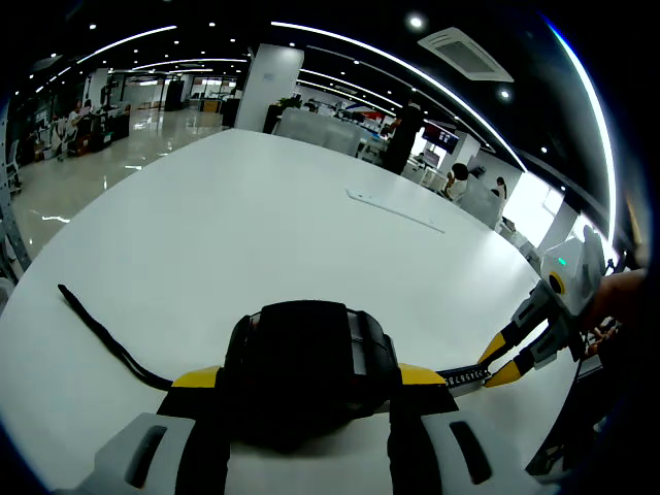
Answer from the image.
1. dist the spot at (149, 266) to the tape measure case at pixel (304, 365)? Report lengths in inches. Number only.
7.4
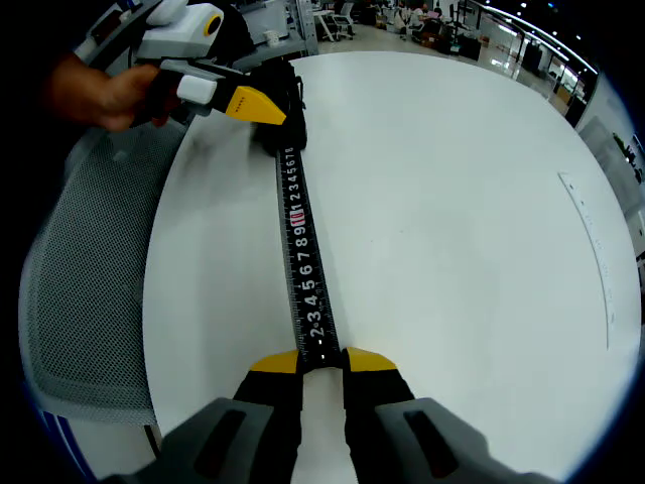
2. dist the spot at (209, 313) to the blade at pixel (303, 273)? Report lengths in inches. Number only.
3.5
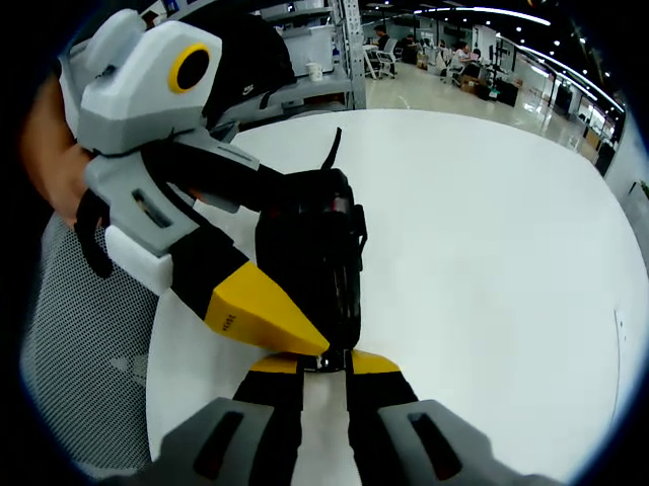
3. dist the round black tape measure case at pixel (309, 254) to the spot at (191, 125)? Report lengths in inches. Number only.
4.6
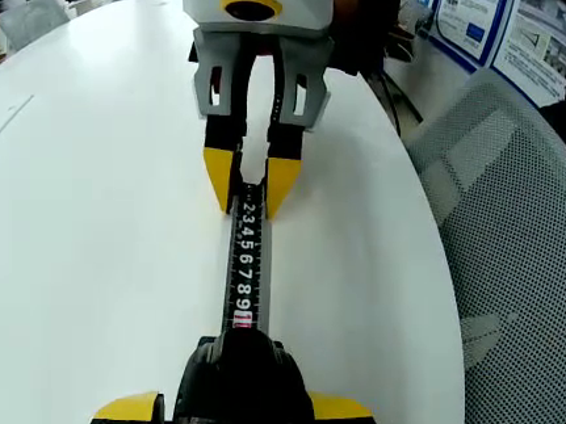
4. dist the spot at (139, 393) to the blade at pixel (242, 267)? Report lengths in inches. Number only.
4.2
